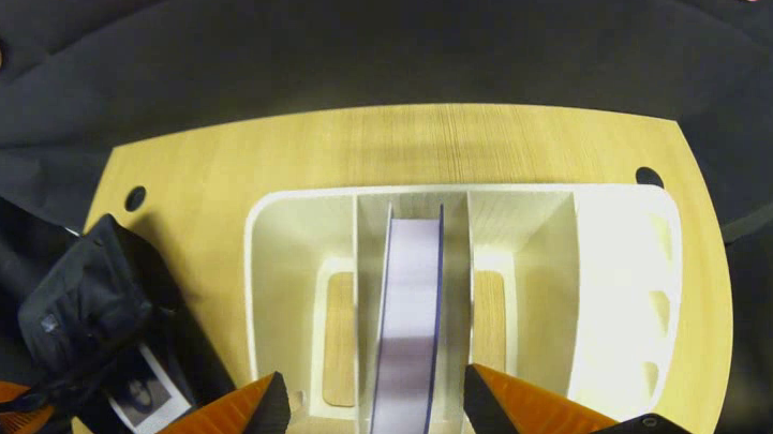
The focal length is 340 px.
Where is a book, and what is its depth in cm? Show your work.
Position in the image: (405, 334)
Edge pixels: (378, 333), (439, 339)
Apparent size = sqrt((439 - 378)^2 + (339 - 333)^2) = 61 px
Real size: about 3.1 cm
Distance from the camera = focal length * real size / apparent size = 340 * 3.1 / 61 = 17.3 cm
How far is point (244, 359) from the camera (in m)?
0.40
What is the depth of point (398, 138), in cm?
47.8
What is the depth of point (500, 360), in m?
0.35
